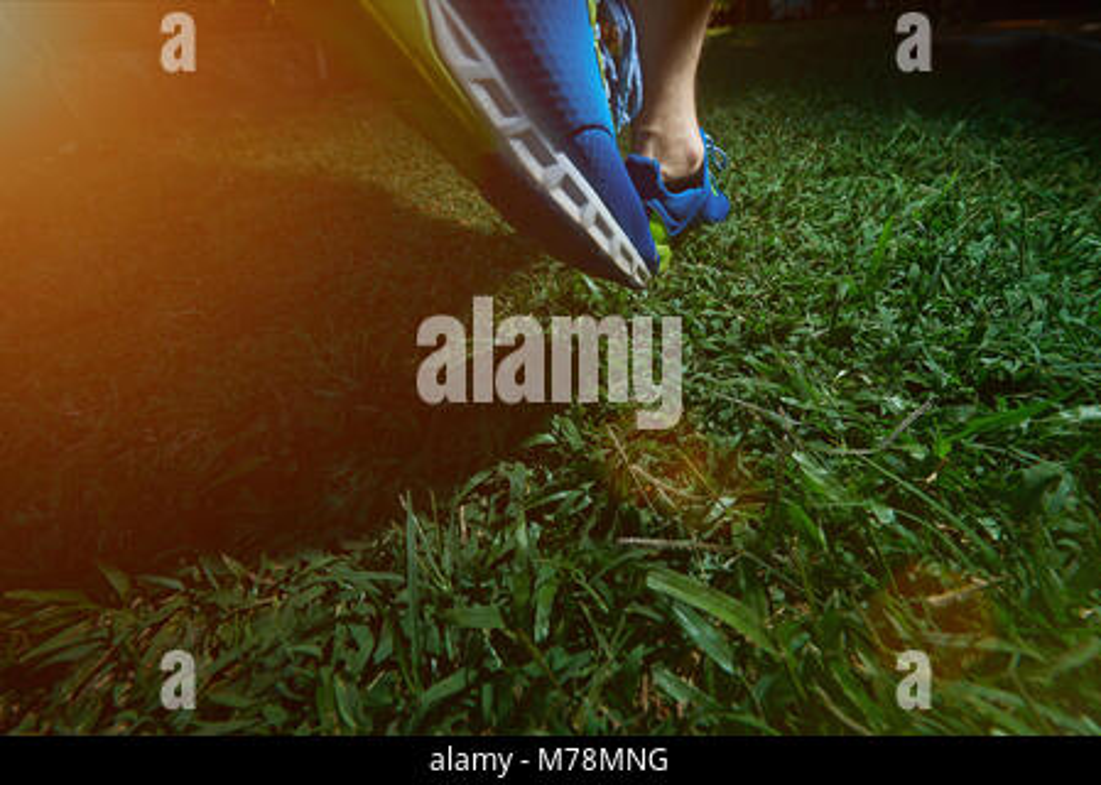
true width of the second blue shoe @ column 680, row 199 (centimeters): 11.0
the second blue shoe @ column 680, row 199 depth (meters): 0.958
